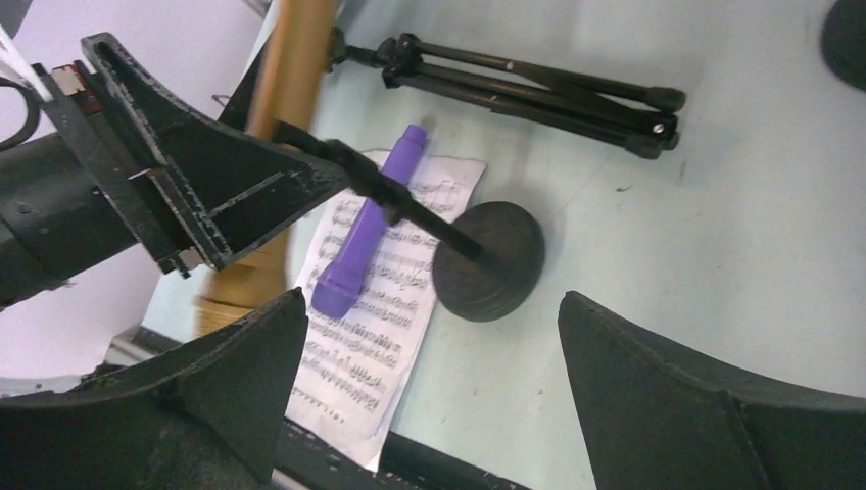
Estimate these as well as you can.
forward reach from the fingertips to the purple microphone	18.3 cm
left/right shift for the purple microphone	9.9 cm to the left
